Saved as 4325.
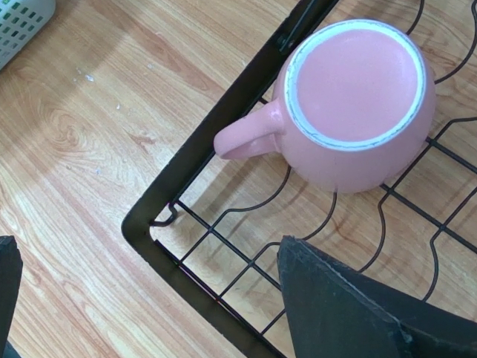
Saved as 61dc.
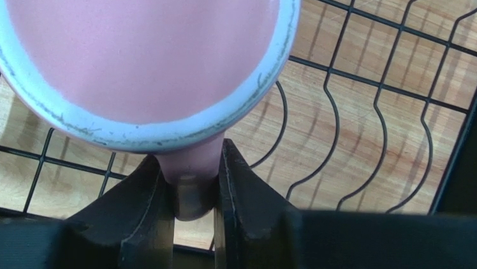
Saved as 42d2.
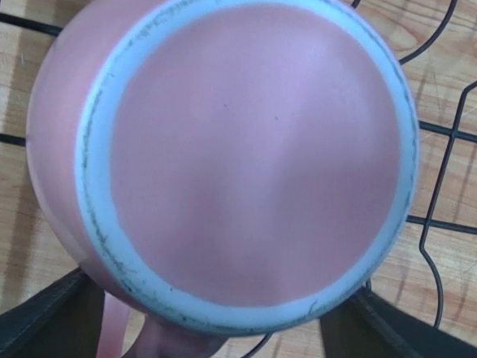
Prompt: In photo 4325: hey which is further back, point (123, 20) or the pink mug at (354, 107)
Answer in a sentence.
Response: It's point (123, 20).

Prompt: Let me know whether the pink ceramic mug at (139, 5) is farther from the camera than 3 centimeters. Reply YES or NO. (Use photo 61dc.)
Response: YES

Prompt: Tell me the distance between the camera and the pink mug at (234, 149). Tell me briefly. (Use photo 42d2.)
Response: 8 centimeters.

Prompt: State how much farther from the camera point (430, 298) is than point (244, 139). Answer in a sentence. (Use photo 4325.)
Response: Depth difference is 7 centimeters.

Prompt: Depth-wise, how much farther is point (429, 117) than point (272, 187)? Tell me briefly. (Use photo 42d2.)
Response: Roughly 15 centimeters.

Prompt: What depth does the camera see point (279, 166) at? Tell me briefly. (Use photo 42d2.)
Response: Roughly 8 centimeters.

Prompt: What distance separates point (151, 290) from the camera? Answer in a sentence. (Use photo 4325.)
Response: I'd say 36 centimeters.

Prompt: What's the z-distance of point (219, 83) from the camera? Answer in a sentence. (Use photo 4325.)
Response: I'd say 36 centimeters.

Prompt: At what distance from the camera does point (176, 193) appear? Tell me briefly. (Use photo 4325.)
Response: Around 33 centimeters.

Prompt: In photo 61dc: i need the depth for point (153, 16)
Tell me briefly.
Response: 7 centimeters from the camera.

